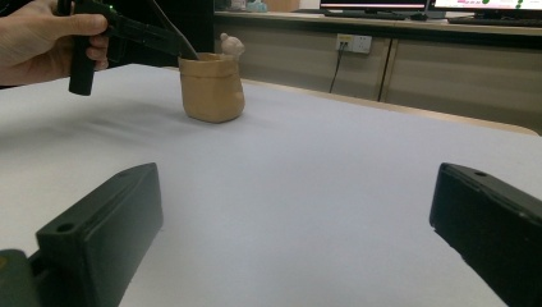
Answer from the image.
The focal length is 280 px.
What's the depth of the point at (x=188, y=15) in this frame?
52.8 in
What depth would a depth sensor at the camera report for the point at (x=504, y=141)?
13.1 in
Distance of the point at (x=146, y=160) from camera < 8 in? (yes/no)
no
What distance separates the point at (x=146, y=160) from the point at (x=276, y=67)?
59.0 in
